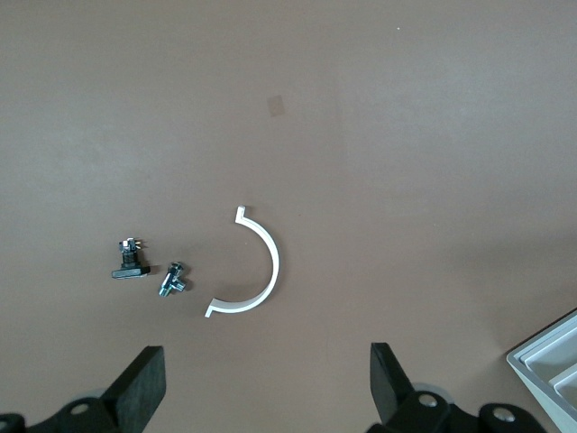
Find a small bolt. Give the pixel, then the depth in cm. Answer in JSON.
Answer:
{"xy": [172, 280], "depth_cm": 57.7}

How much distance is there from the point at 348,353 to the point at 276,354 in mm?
124

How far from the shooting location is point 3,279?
60.4 cm

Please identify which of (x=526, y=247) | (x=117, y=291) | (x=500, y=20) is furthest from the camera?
(x=117, y=291)

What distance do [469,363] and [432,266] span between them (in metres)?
0.18

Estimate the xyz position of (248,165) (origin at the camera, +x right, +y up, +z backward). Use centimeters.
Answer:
(-6.8, 8.7, -55.6)

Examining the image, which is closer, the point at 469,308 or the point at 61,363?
the point at 469,308

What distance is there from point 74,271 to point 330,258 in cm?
43.8

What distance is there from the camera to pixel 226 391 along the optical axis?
61.6cm

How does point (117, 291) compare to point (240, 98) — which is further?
point (117, 291)

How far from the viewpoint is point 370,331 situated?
23.15 inches

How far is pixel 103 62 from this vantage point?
542mm

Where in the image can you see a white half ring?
[275, 262]

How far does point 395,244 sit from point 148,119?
1.453ft

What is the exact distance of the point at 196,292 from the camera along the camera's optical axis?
0.59 meters

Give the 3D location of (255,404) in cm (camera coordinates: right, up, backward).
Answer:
(-6.3, -32.7, -61.8)

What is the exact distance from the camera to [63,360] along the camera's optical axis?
0.62 meters

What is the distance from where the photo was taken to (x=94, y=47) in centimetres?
53.9

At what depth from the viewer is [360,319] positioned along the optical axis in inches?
23.06
